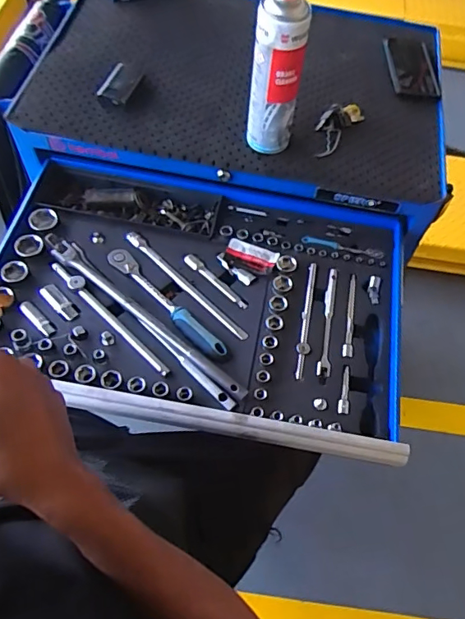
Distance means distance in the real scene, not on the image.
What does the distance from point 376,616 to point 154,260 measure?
1.15 m

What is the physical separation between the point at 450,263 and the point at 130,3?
1.32 meters

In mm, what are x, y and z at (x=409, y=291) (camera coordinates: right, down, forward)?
(626, -61, 1701)

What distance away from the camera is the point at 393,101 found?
0.86 meters

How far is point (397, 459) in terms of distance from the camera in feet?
1.88

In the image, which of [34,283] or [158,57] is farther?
[158,57]

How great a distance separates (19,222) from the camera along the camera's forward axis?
2.515ft

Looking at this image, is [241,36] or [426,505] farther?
[426,505]

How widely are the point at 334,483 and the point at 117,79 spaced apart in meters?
1.25

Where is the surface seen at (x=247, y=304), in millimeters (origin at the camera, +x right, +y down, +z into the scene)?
(23, -7, 717)

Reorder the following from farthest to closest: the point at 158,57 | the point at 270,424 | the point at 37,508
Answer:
the point at 158,57 > the point at 270,424 > the point at 37,508

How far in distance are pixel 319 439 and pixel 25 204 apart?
56.5 centimetres

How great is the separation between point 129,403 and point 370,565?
1.10 m

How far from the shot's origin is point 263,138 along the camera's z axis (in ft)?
2.43

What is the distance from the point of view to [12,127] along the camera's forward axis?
778 millimetres

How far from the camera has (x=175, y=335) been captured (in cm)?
68.1

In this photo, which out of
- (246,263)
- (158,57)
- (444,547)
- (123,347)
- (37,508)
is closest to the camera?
(37,508)

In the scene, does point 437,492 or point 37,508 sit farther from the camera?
point 437,492

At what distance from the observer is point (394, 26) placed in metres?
0.96

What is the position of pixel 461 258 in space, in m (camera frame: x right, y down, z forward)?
(0.814, -0.181, 1.713)

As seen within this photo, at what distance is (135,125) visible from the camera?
78.2 cm

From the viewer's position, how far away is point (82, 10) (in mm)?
914

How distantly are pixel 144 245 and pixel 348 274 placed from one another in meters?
0.32
